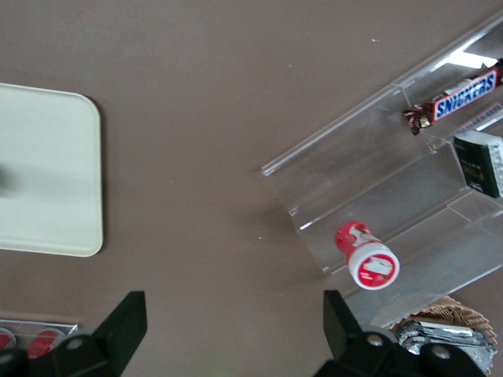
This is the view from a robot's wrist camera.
the red-lidded bottle forward offset from the gripper tips along the tool axis: 18.1 cm
required lateral move for the red-lidded bottle: right
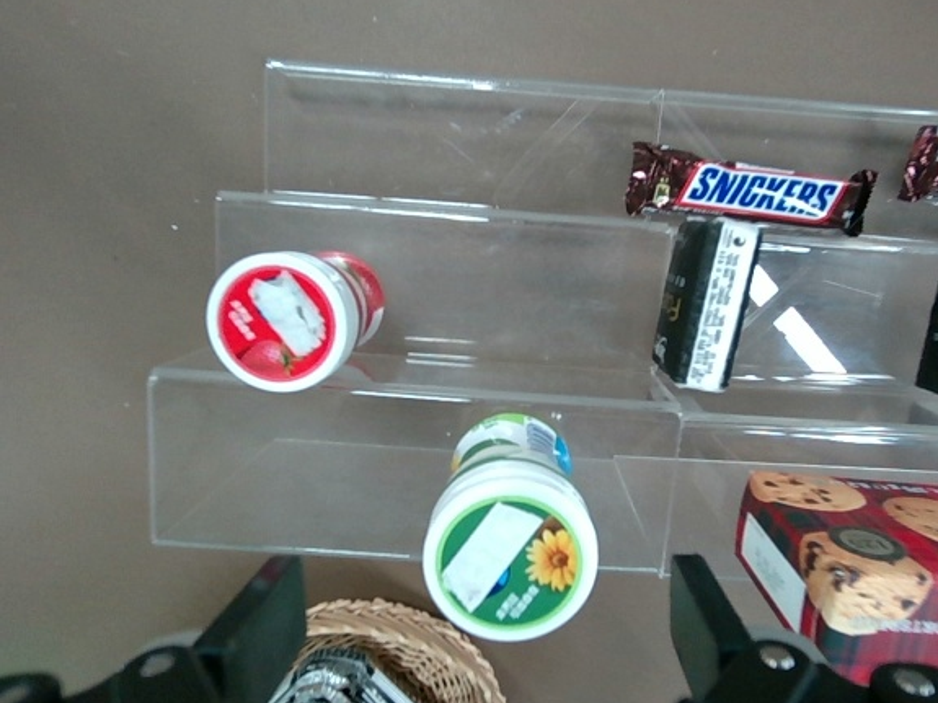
the round lid at pixel column 508, row 545 forward offset from the gripper tips along the tool axis: 3.6 cm
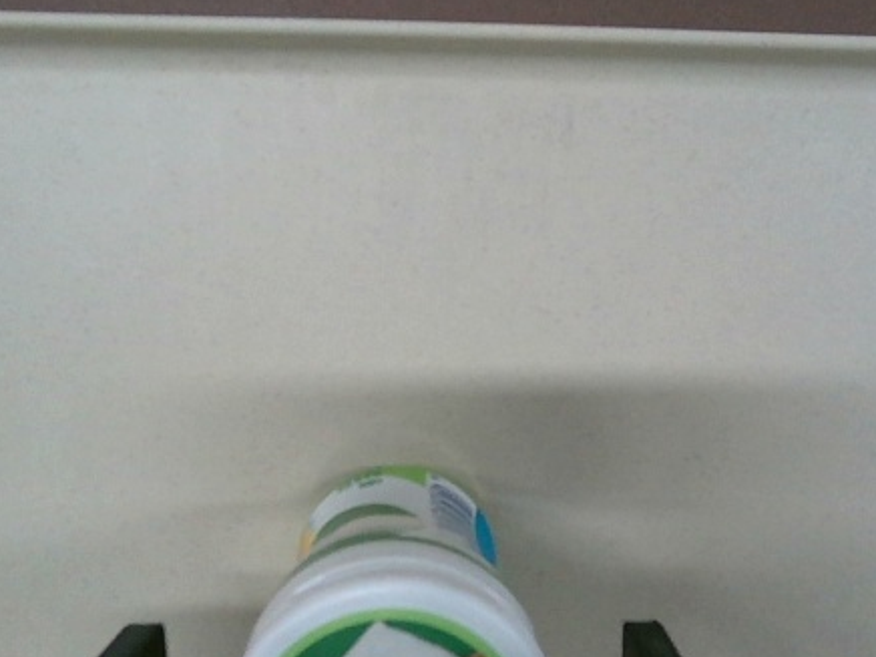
the cream tray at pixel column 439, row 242 forward offset from the gripper tips along the tool axis: 5.4 cm
